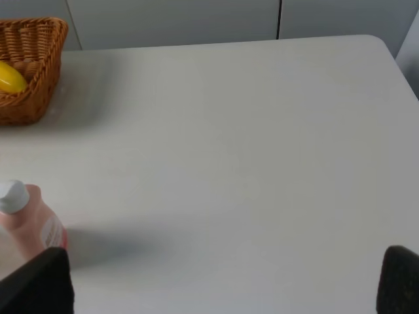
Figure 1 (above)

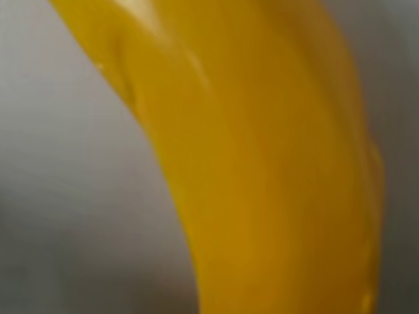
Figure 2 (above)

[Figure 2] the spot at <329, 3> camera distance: 0.128 metres
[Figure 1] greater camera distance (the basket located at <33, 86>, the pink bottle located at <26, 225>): the basket
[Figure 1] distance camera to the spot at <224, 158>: 0.492 metres
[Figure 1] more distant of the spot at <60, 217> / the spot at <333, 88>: the spot at <333, 88>
